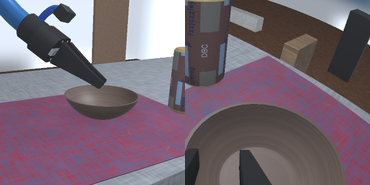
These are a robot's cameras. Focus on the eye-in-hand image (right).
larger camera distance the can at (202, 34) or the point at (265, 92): the point at (265, 92)
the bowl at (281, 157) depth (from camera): 191 mm
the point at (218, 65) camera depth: 236 mm
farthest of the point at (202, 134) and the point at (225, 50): the point at (225, 50)
